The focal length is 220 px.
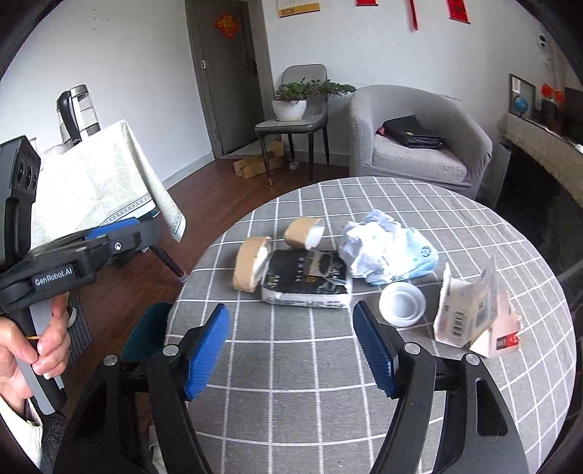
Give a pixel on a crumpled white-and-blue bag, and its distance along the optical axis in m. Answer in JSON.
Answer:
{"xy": [386, 252], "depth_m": 0.166}

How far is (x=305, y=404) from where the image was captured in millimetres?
125

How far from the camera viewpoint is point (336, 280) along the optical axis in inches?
6.91

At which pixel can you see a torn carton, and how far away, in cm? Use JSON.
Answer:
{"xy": [470, 314], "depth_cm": 14.9}

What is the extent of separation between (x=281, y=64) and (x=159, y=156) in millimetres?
1305

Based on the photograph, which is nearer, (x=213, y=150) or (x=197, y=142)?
(x=197, y=142)

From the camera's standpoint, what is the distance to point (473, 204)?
0.897 ft

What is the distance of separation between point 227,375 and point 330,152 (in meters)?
1.721

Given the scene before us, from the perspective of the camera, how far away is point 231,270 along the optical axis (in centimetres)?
22.7

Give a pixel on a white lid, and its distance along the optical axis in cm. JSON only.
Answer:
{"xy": [401, 303], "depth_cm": 17.3}

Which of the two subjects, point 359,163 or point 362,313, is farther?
point 359,163

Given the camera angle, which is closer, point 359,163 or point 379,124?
point 359,163

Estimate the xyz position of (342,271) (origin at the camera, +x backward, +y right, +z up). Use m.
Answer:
(-0.182, 0.043, -0.021)

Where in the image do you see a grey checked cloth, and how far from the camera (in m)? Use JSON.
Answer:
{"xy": [328, 383], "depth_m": 0.134}

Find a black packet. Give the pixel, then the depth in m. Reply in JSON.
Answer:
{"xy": [306, 279], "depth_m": 0.183}

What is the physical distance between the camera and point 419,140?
0.901 meters

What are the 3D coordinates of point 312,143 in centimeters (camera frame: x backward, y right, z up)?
(-121.1, 12.8, 60.1)

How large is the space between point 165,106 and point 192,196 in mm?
957

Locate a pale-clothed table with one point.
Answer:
(95,182)

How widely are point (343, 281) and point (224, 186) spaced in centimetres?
164.3

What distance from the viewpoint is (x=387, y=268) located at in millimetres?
166

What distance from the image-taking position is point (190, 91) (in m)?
1.649

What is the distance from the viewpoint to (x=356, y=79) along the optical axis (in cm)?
115.4
